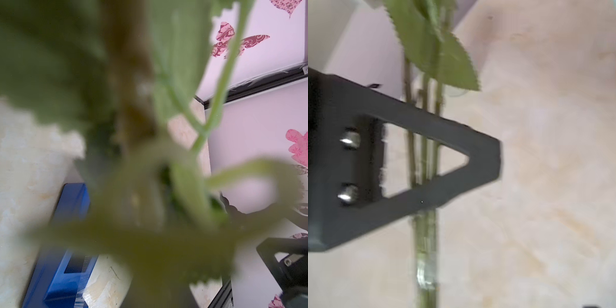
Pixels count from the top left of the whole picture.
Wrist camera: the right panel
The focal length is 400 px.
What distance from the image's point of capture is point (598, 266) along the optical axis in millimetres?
360

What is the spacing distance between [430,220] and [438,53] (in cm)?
7.3

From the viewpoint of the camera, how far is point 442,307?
0.45 m

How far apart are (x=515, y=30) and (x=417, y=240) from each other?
442 mm

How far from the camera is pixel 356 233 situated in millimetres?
172

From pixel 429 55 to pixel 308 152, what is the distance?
65 mm

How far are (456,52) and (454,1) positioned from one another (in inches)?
0.92

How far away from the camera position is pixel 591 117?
1.403 feet

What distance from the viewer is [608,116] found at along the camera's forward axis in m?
0.41

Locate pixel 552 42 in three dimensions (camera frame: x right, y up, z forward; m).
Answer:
(0.123, 0.141, 0.512)

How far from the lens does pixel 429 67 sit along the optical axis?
0.19 meters

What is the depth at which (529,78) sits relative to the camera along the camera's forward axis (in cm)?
51.1

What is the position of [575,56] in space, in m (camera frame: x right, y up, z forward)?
(0.144, 0.116, 0.478)

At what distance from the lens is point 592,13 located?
490 millimetres

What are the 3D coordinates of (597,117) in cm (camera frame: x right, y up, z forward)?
(15.2, 3.9, 42.3)

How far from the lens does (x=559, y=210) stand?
40.7cm
